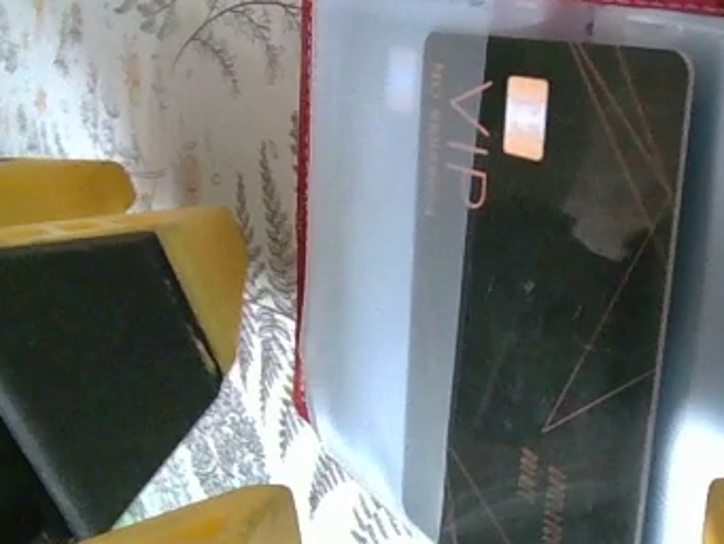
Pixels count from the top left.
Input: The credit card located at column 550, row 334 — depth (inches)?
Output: 4.7 inches
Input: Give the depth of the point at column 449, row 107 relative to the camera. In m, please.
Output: 0.135 meters
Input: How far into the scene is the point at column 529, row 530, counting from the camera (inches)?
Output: 5.1 inches
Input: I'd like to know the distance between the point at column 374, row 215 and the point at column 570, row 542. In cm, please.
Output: 7.0 centimeters
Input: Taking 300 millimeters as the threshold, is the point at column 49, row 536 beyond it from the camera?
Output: no
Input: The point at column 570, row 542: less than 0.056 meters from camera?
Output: no
